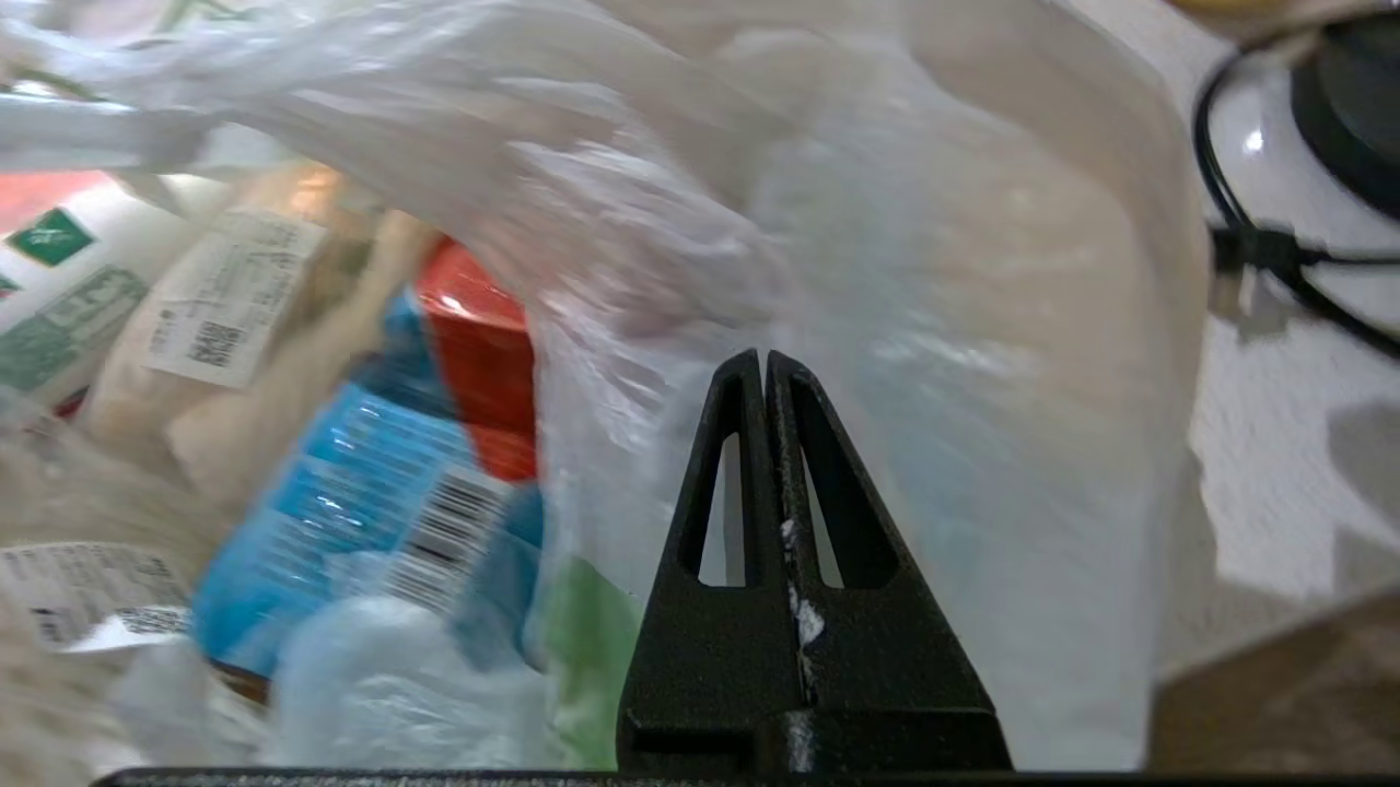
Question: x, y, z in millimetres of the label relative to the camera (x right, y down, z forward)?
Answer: (-149, -39, 232)

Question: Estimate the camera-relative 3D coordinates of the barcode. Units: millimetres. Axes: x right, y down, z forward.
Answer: (-54, 32, 152)

